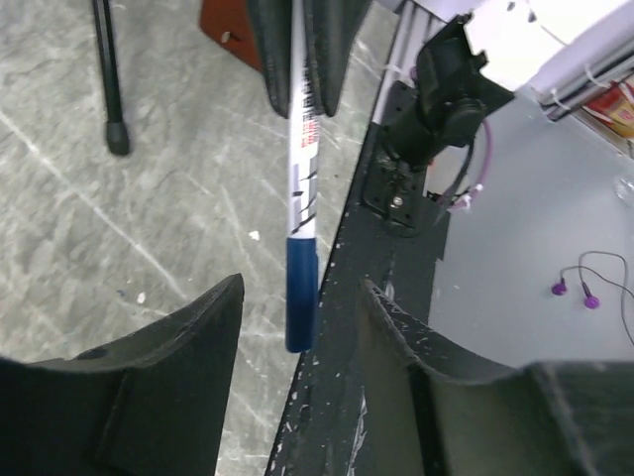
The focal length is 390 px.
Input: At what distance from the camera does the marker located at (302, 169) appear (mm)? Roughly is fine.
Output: 131 mm
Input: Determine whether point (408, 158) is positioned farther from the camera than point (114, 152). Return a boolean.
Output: True
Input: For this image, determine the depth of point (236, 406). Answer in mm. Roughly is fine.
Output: 290 mm
